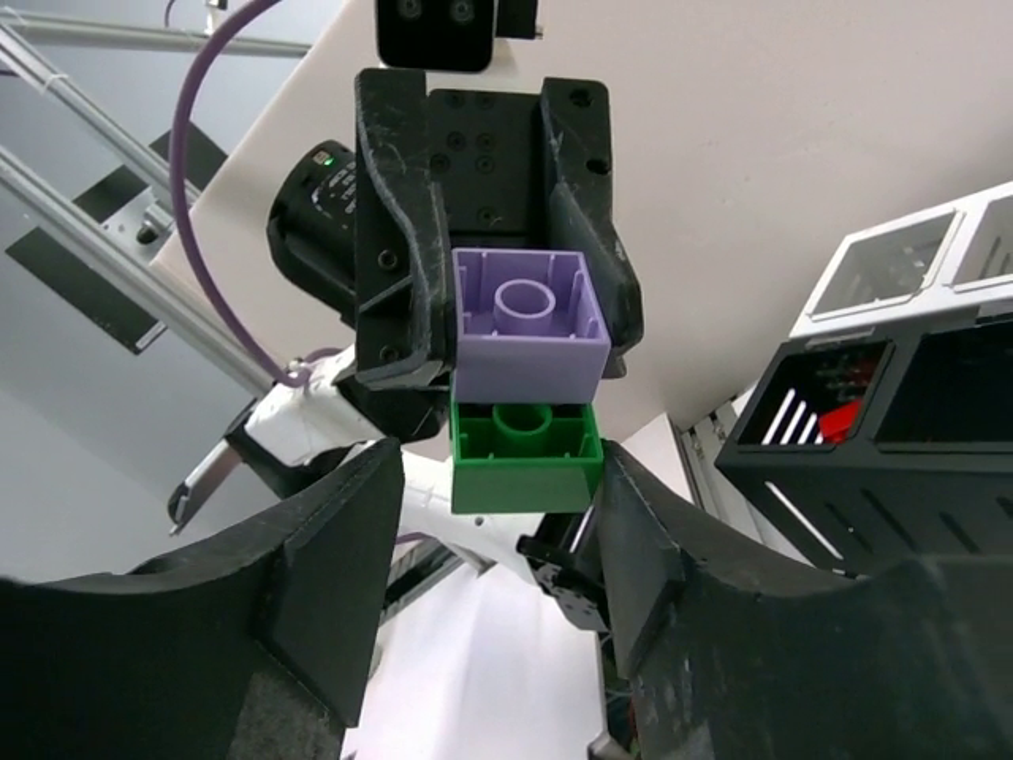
- in the photo, does the lilac brick seen at <532, 336> have to go down or up to get to the green brick seen at <526, 458>?
- down
- Quick one: the green brick seen at <526, 458> wider than 67 millimetres? (yes/no)
- no
